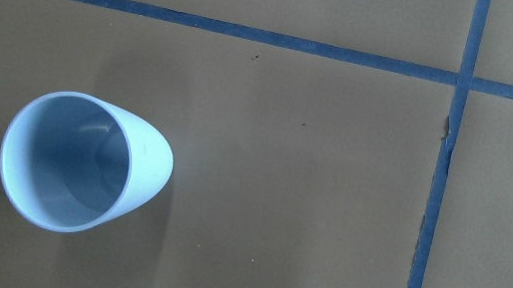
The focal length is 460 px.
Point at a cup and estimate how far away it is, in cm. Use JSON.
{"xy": [84, 161], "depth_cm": 33.8}
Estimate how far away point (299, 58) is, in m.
0.357
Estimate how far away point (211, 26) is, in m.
0.363
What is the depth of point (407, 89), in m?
0.350
